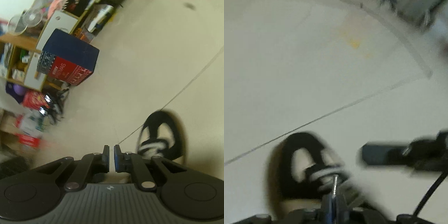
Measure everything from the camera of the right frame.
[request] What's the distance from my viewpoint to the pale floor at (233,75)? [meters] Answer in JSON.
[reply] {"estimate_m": 0.334}
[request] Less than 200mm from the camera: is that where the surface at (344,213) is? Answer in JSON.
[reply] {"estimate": true}
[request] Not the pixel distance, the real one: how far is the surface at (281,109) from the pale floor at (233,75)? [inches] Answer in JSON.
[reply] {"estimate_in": 4.1}
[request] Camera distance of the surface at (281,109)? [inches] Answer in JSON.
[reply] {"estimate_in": 13.7}
